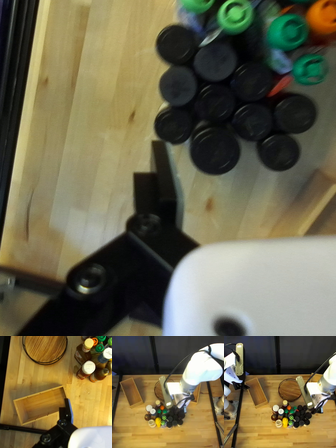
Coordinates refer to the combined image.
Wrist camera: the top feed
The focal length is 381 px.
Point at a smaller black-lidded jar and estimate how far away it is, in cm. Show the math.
Location: (278, 152)
Endpoints: (260, 161), (298, 144)
Size in pixels = √((298 − 260)² + (161 − 144)²) = 42 px
Real size ≈ 4.4 cm
Depth = focal length × real size / size in pixels = 381 × 4.4 / 42 = 39.9 cm
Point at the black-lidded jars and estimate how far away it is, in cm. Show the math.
Location: (216, 104)
Endpoints: (197, 98), (235, 108)
Size in pixels = √((235 − 197)² + (108 − 98)²) = 39 px
Real size ≈ 4.4 cm
Depth = focal length × real size / size in pixels = 381 × 4.4 / 39 = 43.0 cm
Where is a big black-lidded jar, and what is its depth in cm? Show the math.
Location: (215, 149)
Endpoints: (189, 150), (240, 150)
Size in pixels = 240 − 189 = 51 px
Real size ≈ 5.5 cm
Depth = focal length × real size / size in pixels = 381 × 5.5 / 51 = 41.1 cm
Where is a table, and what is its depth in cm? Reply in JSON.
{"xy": [73, 141], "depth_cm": 56.9}
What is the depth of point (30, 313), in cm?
65.3
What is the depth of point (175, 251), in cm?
10.4
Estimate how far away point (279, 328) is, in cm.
7.0
